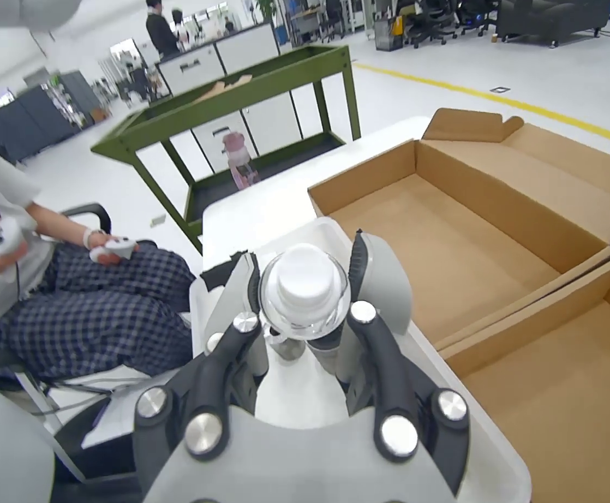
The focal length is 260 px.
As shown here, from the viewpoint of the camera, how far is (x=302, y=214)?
1.699 ft

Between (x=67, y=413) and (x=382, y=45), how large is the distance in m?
5.130

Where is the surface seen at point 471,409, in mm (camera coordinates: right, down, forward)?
(104, 100, 156)

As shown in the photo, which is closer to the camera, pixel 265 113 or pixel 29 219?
pixel 29 219

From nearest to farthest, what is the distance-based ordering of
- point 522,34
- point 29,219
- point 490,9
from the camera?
point 29,219
point 522,34
point 490,9

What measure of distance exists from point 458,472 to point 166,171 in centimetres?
329.0

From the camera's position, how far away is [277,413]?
0.284 metres

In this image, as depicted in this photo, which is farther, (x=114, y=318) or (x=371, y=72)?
(x=371, y=72)

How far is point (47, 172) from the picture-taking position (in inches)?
153.23

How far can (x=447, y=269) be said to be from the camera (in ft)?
1.084

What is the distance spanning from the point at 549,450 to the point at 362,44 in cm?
605.3

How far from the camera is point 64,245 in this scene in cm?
69.4

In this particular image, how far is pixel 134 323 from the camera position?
0.579 metres

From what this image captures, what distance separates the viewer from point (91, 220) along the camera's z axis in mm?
846

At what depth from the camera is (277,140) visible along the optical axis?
1.968 metres

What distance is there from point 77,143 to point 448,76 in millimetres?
5850

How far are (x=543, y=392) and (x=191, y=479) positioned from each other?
0.987 ft

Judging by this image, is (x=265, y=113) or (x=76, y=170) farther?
(x=76, y=170)

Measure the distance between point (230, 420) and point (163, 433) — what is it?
1.8 cm

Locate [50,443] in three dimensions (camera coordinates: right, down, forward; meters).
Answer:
(-0.385, 0.290, 0.363)

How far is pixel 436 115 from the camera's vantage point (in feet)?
1.402

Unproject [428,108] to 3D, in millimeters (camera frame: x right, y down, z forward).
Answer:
(1001, -1177, 2101)

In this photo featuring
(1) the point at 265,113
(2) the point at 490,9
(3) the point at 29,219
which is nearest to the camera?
(3) the point at 29,219
